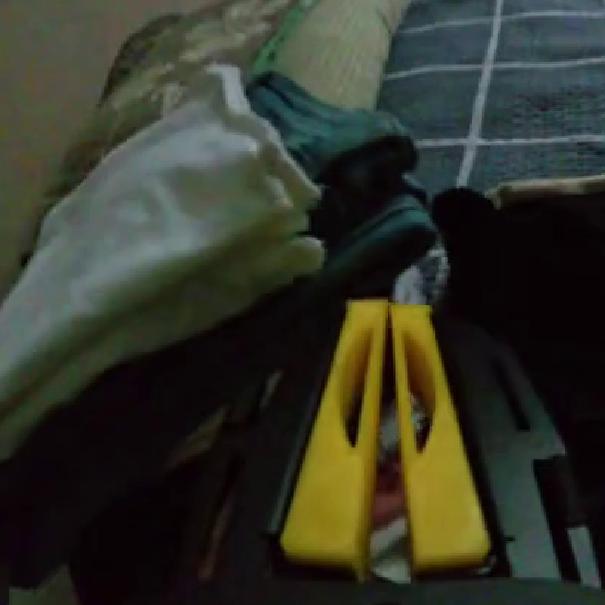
- Taking depth into account, what's the distance between the spot at pixel [306, 309] and the spot at pixel [416, 252] (millimetres)? No need to be exact.
- In the real scene, the spot at pixel [306, 309] and the spot at pixel [416, 252] are separated by 78 millimetres, point to point.
- does the spot at pixel [77, 306] sit closer to the lens than the spot at pixel [570, 64] does
True or false?
- true
- Would you say the spot at pixel [284, 269] sits under 100 millimetres away from the camera? True or false?
- false
- Taking depth into account, what's the distance between the spot at pixel [77, 306] and the spot at pixel [284, 269] (millimetres)? No need to be exact.
- The segment joining the spot at pixel [77, 306] and the spot at pixel [284, 269] has a length of 111 millimetres.
- Find the depth of the spot at pixel [111, 101]. Give it in millimetres. No need to be exact.
- The depth at the spot at pixel [111, 101] is 714 millimetres.
- I want to know how far the spot at pixel [416, 252] is from the camera. Give it in millimetres. No need to be exact.
- The image puts the spot at pixel [416, 252] at a depth of 256 millimetres.
